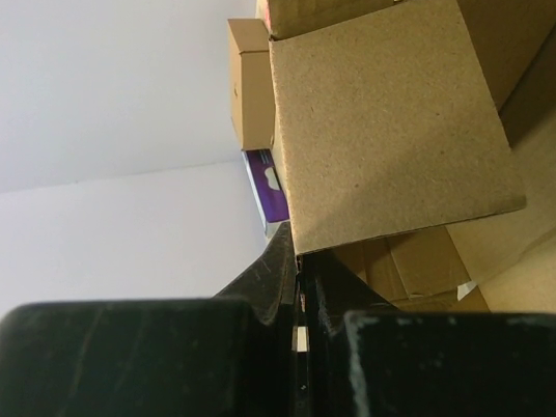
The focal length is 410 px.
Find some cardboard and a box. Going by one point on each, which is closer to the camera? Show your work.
Cardboard: pixel (389, 133), depth ≈ 10.4 cm
Box: pixel (251, 88), depth ≈ 58.1 cm
Comparison: 10.4 < 58.1
Answer: cardboard
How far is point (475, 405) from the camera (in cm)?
2.9
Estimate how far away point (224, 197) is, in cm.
97.9
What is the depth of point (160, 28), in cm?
62.7
